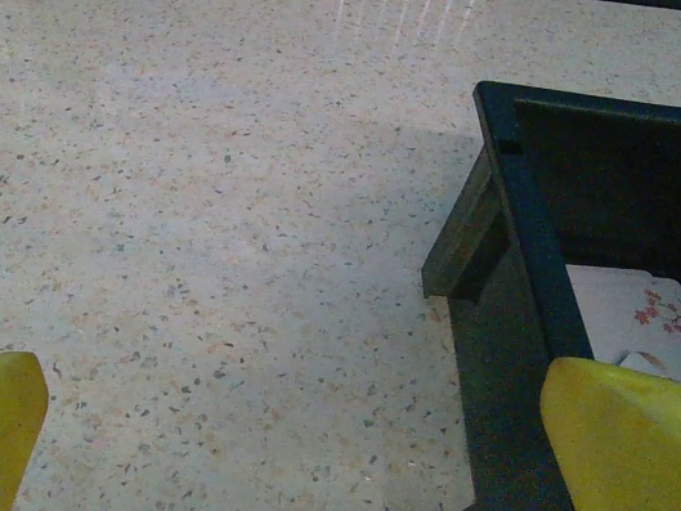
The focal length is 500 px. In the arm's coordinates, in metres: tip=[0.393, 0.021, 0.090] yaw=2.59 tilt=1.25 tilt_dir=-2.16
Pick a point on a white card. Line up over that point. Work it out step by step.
White card: pixel (634, 308)
Going straight down, the gripper lands at: (266, 498)
Gap right in the picture ≈ 0.138 m
Gap up in the picture ≈ 0.066 m
Picture right, in the arm's axes = (cos(yaw), sin(yaw)) = (cos(2.59), sin(2.59)) = (-0.852, 0.524)
Picture up, in the arm's axes = (-sin(yaw), cos(yaw)) = (-0.524, -0.852)
Move = gap right × picture right + gap up × picture up = 0.138 × (-0.852, 0.524) + 0.066 × (-0.524, -0.852) = (-0.152, 0.016) m
New position = tip + move = (0.393, 0.021) + (-0.152, 0.016) = (0.241, 0.037) m
Distance to move = √((-0.152)² + 0.016²) = 0.153 m
Lined up to begin with (within 0.02 m)? 0.153 ≥ 0.02, so no
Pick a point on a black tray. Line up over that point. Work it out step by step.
Black tray: pixel (513, 216)
Going straight down, the gripper lands at: (266, 498)
Gap right in the picture ≈ 0.054 m
Gap up in the picture ≈ 0.044 m
Picture right, in the arm's axes = (cos(yaw), sin(yaw)) = (cos(2.59), sin(2.59)) = (-0.852, 0.524)
Picture up, in the arm's axes = (-sin(yaw), cos(yaw)) = (-0.524, -0.852)
Move = gap right × picture right + gap up × picture up = 0.054 × (-0.852, 0.524) + 0.044 × (-0.524, -0.852) = (-0.069, -0.009) m
New position = tip + move = (0.393, 0.021) + (-0.069, -0.009) = (0.324, 0.012) m
Distance to move = √((-0.069)² + (-0.009)²) = 0.070 m
Lined up to begin with (within 0.02 m)? 0.070 ≥ 0.02, so no
